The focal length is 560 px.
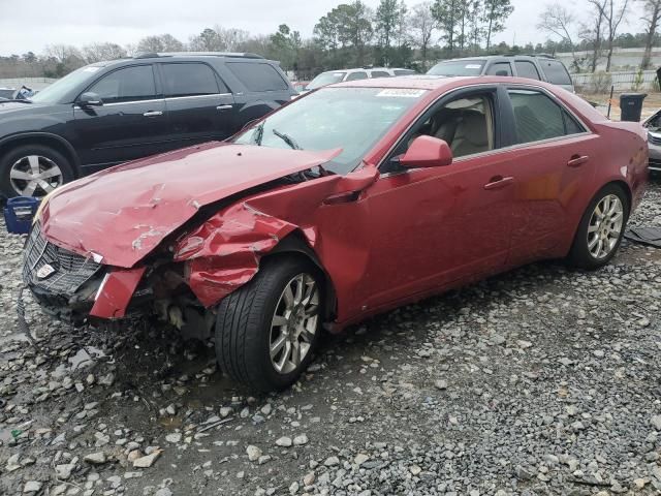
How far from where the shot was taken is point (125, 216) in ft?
8.89

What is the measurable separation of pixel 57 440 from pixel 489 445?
2.02m

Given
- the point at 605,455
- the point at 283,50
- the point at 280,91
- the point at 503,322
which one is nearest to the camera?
the point at 605,455

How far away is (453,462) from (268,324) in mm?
1053

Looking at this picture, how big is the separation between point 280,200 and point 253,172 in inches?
11.5

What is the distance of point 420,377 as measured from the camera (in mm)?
3156

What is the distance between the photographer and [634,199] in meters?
4.92

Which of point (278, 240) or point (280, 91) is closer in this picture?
point (278, 240)

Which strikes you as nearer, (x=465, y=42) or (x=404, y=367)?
(x=404, y=367)

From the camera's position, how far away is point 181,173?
3.08 meters

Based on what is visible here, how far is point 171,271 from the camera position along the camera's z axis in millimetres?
2691

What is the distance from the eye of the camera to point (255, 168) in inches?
118

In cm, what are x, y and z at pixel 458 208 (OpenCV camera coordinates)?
(81, -25, 357)

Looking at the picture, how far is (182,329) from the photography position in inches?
115

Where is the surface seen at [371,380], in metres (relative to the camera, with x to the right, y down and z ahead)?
(0.23, 0.73, 3.12)

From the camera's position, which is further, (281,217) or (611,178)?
(611,178)

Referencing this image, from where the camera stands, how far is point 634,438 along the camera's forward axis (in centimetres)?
267

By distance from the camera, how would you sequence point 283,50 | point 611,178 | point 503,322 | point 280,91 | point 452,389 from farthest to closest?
point 283,50
point 280,91
point 611,178
point 503,322
point 452,389

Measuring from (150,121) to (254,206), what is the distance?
5154mm

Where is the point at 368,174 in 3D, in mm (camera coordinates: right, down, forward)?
(209, -409, 3119)

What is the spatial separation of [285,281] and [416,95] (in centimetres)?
162

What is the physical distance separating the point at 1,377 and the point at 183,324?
1184 millimetres

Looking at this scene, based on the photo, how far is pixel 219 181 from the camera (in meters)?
2.85
